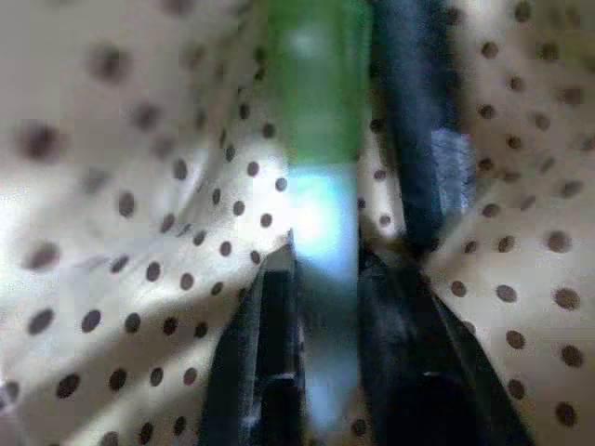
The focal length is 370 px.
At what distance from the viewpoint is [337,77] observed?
76mm

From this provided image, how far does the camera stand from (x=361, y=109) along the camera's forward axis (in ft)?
0.268

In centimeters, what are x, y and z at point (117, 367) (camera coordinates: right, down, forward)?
(-4.0, 3.3, 8.3)

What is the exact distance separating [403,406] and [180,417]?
2.12 inches

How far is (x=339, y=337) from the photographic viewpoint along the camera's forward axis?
0.089 metres

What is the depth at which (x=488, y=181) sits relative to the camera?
0.317 feet

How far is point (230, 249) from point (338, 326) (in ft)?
0.117

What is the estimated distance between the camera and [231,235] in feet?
0.332

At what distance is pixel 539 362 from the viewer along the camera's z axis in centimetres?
8.3

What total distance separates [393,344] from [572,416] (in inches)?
1.87

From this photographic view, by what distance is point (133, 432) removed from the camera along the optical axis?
0.265ft

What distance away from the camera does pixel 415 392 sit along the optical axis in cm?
6.1

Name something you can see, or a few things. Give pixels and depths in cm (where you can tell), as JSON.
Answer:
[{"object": "dark marker", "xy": [418, 120]}, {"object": "green-capped marker", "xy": [316, 138], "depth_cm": 8.1}]

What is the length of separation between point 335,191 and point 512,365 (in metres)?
0.059

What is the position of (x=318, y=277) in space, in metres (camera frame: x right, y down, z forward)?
(0.006, 0.013, 0.088)
